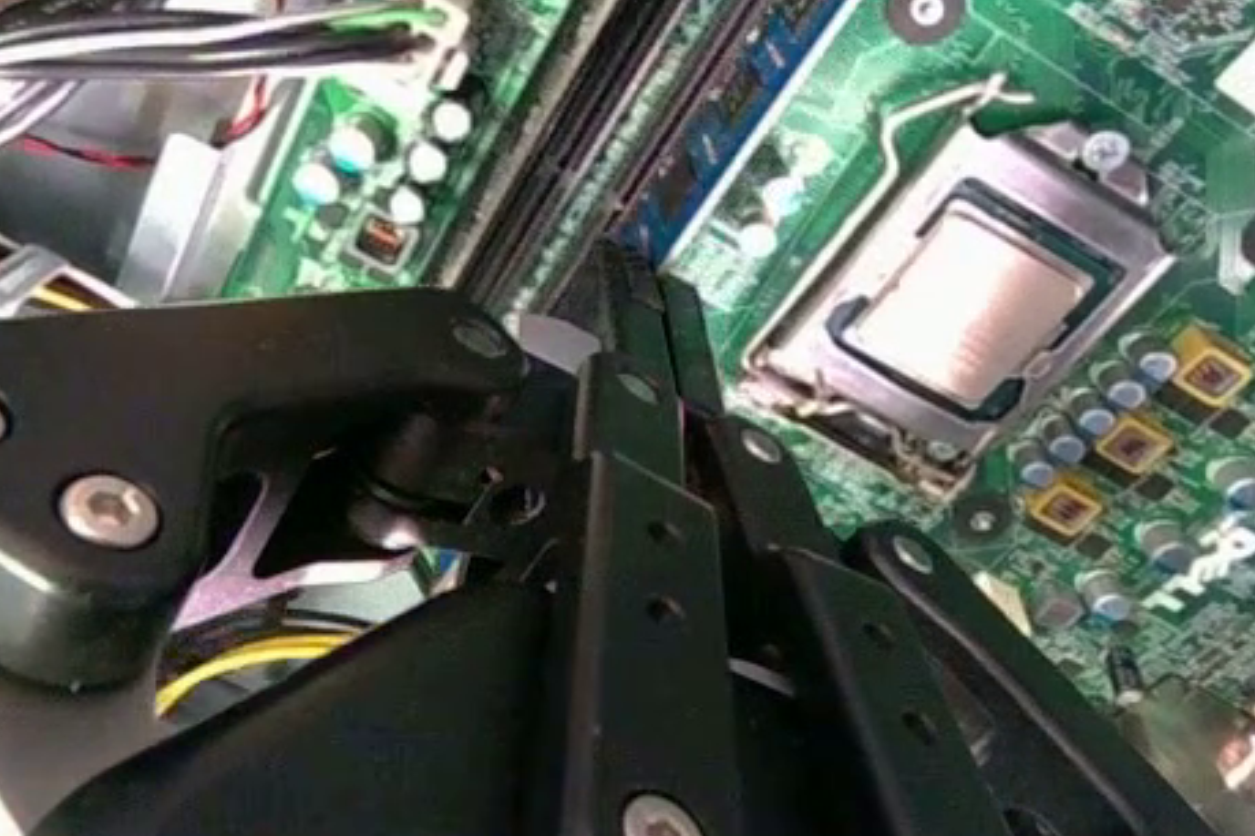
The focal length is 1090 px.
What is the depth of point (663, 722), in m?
0.074
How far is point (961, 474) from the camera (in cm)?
21.2
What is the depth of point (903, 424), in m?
0.207
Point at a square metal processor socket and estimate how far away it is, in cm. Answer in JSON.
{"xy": [977, 301], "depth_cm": 18.9}
